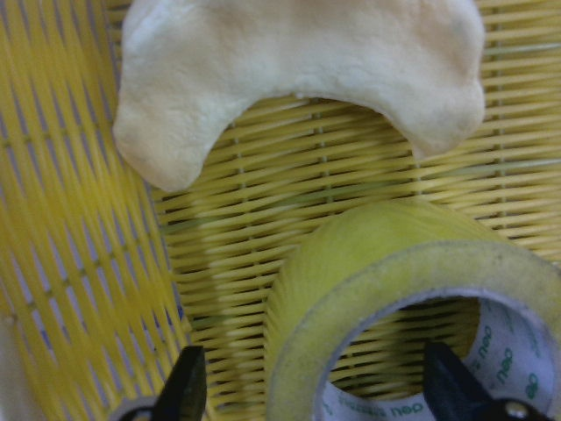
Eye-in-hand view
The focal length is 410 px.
**Question:** Depth check: which is nearer the camera, the tape at <368, 246> or the spot at pixel <543, 141>? Tell me briefly.
**Answer:** That would be the tape at <368, 246>.

**Question:** Depth check: which is nearer the camera, the spot at pixel <103, 309> or the spot at pixel <212, 74>? Tell me briefly.
**Answer:** That would be the spot at pixel <212, 74>.

**Question:** Depth check: which is nearer the camera, the spot at pixel <55, 307> or the spot at pixel <217, 314>? Tell me briefly.
**Answer:** That would be the spot at pixel <55, 307>.

**Question:** How far is it from the tape at <368, 246> over to the spot at pixel <155, 36>, in centimeters? Tell me briefly.
**Answer:** That's roughly 8.6 centimetres.

**Question:** How far off is the spot at pixel <174, 51> from whoever took this picture, in centimeters? Tell me briefly.
**Answer:** The depth is 11.1 centimetres.

